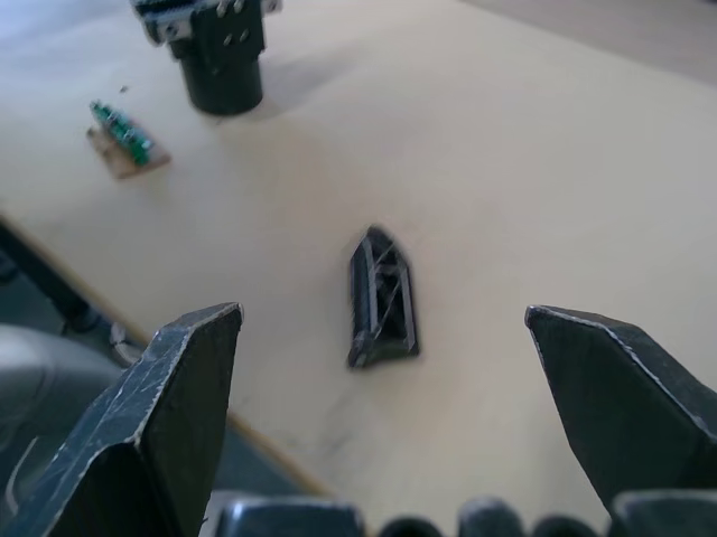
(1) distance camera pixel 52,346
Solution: 39.1 cm
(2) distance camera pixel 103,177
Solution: 23.1 cm
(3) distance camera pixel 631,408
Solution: 7.0 cm
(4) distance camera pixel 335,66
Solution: 30.1 cm
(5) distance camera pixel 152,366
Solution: 6.7 cm
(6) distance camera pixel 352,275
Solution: 19.3 cm
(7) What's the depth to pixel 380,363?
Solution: 17.2 cm
